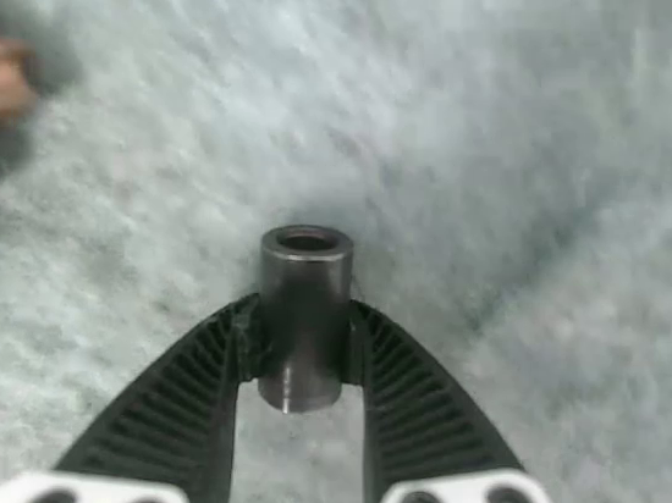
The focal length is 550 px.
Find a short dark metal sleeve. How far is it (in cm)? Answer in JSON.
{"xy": [304, 299], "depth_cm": 10.7}
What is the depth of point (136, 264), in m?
0.137
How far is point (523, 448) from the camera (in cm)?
15.2
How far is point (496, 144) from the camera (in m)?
0.136
